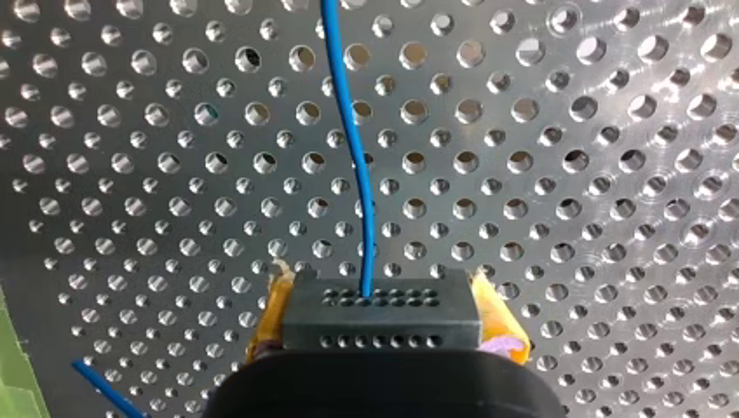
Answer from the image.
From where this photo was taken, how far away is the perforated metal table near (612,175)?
20.0 centimetres
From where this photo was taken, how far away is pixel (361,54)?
19.0 centimetres
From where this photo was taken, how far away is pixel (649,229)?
21.1 centimetres
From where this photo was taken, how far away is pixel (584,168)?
20.0 centimetres
